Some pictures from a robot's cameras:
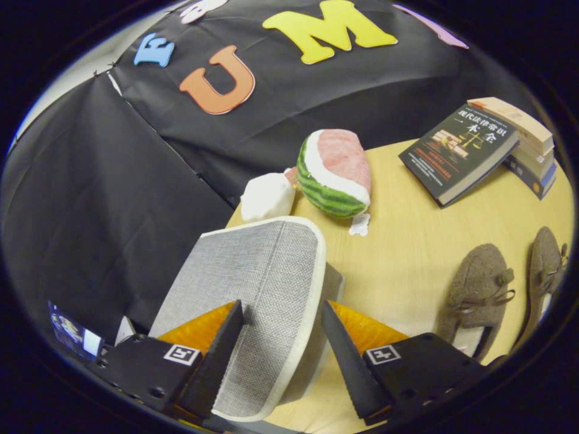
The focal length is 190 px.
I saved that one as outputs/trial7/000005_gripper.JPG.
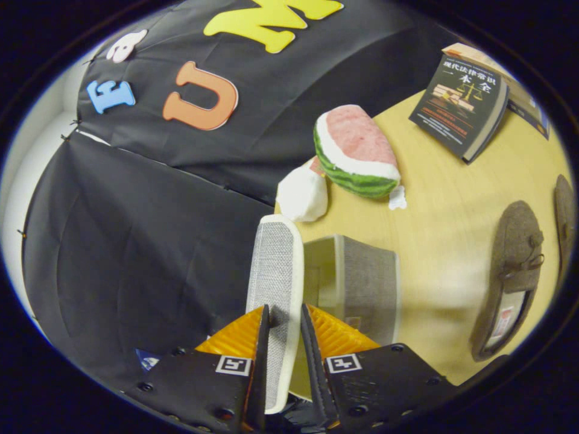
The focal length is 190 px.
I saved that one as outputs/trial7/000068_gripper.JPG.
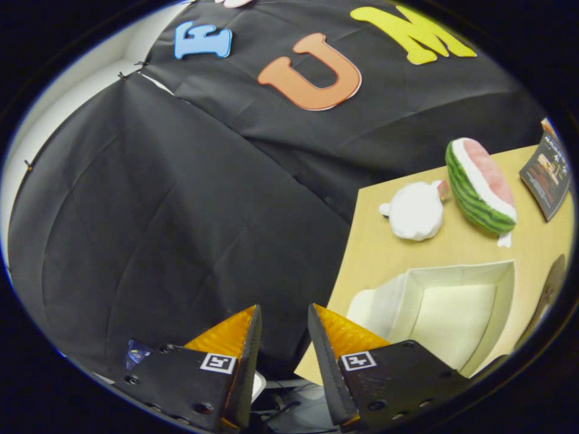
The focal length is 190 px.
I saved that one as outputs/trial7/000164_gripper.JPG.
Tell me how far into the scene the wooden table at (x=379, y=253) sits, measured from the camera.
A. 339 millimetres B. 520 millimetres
B
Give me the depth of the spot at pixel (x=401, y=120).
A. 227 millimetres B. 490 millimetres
B
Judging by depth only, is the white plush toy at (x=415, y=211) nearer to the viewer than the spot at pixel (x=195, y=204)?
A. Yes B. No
A
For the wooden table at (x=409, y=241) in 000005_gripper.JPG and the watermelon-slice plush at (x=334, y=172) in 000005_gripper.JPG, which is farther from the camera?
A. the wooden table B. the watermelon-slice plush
B
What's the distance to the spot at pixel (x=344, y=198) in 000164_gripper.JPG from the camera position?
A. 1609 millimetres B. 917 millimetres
B
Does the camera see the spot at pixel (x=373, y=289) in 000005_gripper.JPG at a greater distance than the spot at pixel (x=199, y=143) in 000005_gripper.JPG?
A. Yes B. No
B
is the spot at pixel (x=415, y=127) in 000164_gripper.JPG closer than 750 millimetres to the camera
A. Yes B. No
A
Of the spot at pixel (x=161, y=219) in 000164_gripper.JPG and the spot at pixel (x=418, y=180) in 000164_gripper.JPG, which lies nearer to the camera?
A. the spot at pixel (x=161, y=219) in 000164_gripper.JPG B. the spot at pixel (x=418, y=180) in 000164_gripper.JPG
B
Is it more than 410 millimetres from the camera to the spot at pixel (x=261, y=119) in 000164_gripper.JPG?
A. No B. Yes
B
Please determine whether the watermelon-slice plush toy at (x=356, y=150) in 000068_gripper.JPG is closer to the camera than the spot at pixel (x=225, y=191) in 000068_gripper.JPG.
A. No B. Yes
B
